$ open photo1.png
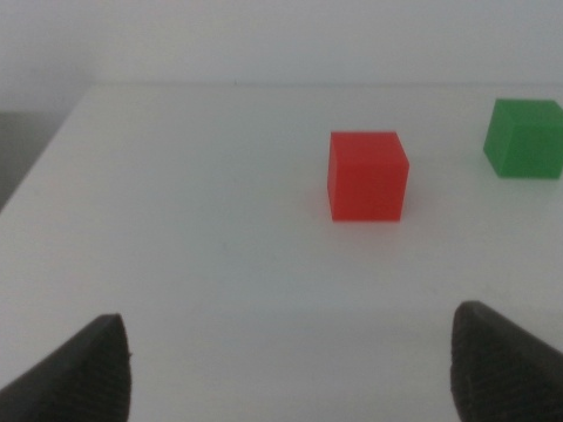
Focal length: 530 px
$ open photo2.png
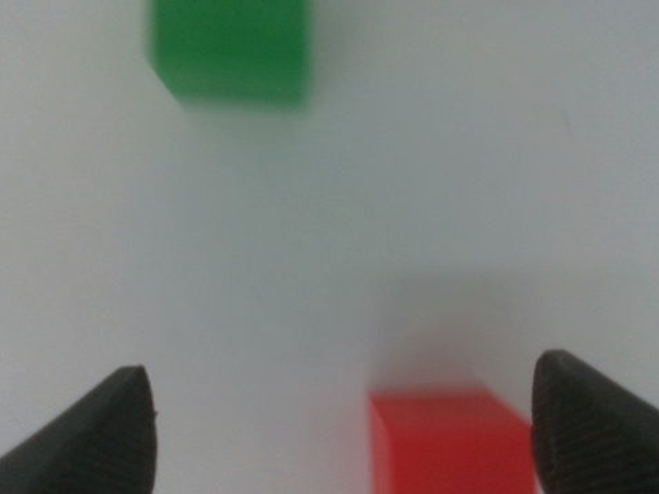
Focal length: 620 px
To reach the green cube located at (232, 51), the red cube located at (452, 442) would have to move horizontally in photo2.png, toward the left.
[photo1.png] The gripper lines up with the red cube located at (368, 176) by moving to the right.
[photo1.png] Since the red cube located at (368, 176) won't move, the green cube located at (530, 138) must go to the left in the image to meet it.
